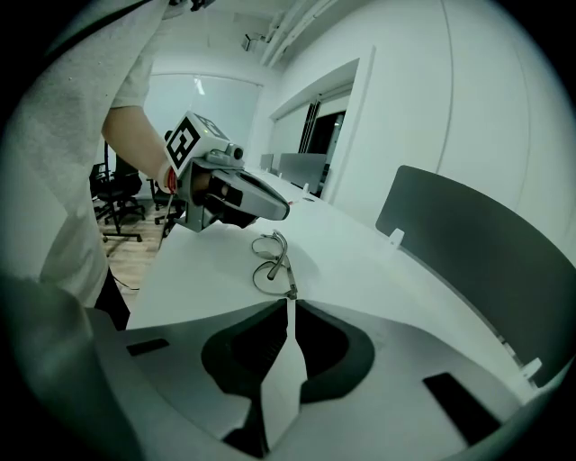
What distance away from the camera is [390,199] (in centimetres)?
39.5

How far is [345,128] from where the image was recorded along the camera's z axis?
26.11 inches

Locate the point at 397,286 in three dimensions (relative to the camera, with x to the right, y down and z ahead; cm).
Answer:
(20.7, 10.5, 21.4)

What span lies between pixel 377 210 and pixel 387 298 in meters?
0.50

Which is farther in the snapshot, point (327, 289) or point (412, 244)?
point (412, 244)

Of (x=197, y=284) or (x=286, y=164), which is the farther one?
(x=286, y=164)

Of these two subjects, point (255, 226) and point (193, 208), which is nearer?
point (193, 208)

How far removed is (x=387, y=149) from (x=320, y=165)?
37.5 cm

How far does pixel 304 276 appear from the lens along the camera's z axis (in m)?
0.20

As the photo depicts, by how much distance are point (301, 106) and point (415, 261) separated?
208.3 cm

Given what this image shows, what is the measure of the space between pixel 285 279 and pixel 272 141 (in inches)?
110.35

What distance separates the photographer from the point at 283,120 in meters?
1.87

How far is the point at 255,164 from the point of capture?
2501 millimetres

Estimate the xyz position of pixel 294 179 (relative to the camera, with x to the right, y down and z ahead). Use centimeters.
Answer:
(3.2, -43.1, 106.7)

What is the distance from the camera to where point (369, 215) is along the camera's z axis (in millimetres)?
603

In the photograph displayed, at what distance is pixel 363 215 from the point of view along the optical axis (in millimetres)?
636

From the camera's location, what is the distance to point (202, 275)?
0.15 meters

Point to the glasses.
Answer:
(273, 262)
